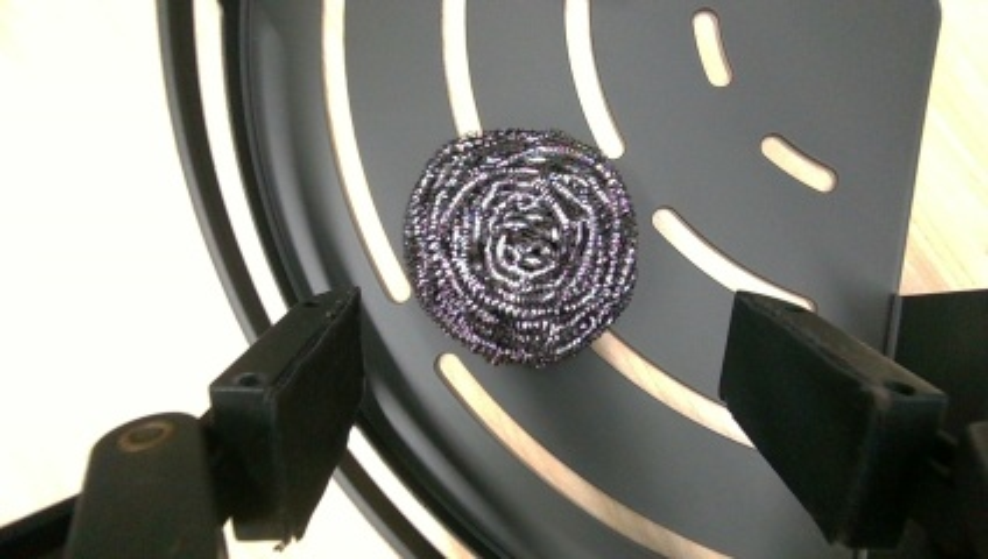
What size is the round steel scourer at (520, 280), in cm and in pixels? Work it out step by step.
Actual size ≈ 5.8 cm
Opposite edges: (520, 131), (520, 362)
Size in the image = 362 - 131 = 231 px
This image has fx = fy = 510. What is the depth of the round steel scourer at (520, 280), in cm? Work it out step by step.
Distance from the camera = focal length · actual size / size in the image = 510 · 5.8 / 231 = 12.8 cm
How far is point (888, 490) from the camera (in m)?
0.06
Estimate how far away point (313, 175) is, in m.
0.16
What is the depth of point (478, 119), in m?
0.16
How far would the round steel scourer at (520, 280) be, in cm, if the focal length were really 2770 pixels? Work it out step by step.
Distance from the camera = focal length · actual size / size in the image = 2770 · 5.8 / 231 = 69.5 cm
